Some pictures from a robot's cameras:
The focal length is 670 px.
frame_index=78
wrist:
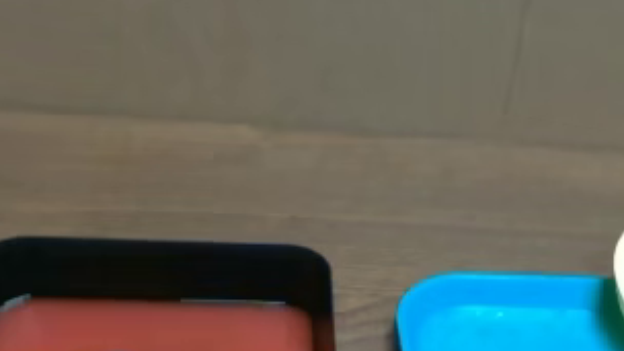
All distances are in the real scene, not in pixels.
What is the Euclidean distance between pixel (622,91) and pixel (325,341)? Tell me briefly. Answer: Somewhere around 16.6 inches.
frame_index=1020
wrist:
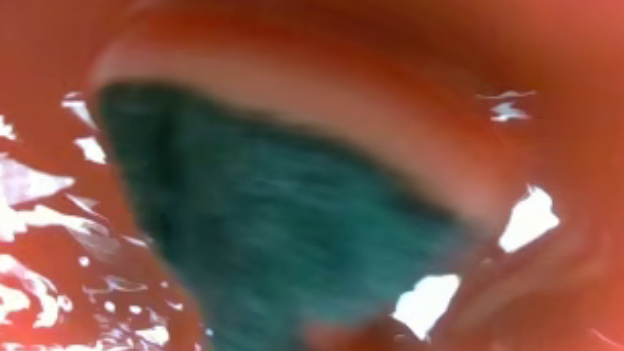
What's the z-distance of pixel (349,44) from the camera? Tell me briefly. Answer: 3.8 inches.
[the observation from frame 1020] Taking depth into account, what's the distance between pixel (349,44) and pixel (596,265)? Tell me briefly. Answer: About 2.2 inches.
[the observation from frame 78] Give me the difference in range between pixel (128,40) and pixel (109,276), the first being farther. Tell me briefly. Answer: Pixel (128,40) is 9.3 inches farther back.
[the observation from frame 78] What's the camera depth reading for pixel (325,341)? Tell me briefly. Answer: Approximately 12.7 inches.
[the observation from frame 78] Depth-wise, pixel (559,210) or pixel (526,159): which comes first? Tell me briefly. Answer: It's pixel (559,210).
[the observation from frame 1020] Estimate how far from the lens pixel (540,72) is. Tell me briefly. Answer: I'd say 3.7 inches.
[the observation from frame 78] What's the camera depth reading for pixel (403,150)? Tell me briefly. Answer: It's roughly 23.0 inches from the lens.
